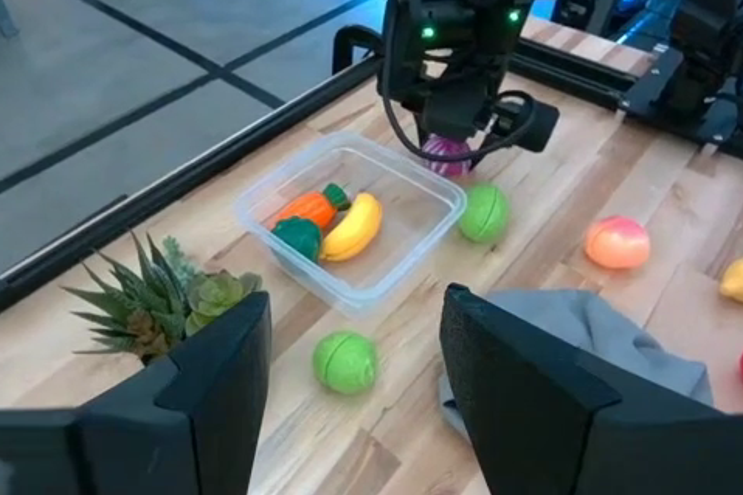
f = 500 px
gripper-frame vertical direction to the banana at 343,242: down
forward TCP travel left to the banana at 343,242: 36 centimetres
